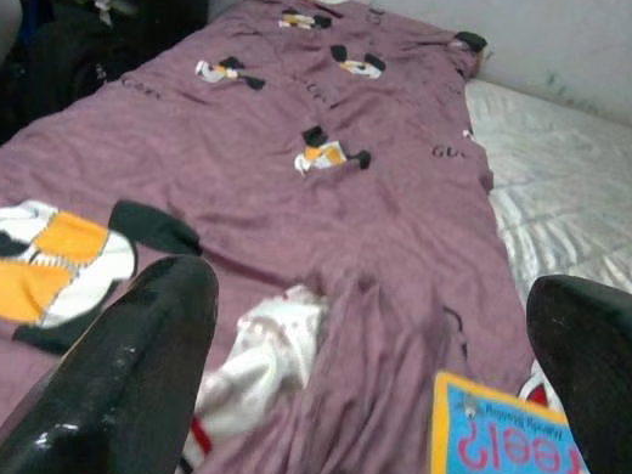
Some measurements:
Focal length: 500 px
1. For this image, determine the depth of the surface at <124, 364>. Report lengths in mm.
63 millimetres
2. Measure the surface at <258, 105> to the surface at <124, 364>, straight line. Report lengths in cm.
80.2 centimetres
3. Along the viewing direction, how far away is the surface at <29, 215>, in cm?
49.0 centimetres
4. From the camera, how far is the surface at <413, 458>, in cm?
33.2 centimetres
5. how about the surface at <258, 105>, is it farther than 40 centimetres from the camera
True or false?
true
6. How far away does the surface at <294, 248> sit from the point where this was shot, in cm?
51.6 centimetres
